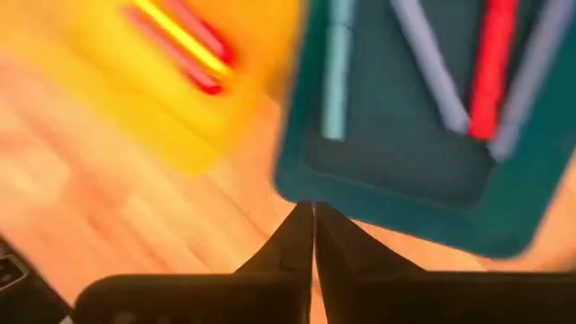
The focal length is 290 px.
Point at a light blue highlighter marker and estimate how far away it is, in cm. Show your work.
Location: (333, 129)
Edges: (326, 68), (347, 70)
Size in the image = sqrt((347 - 326)^2 + (70 - 68)^2) = 21 px
Actual size: about 1.9 cm
Depth = focal length * actual size / size in the image = 290 * 1.9 / 21 = 26.2 cm
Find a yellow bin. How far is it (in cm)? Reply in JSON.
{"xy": [73, 36], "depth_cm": 32.6}
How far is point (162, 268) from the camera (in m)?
0.37
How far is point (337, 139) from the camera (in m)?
0.27
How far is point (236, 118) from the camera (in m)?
0.30
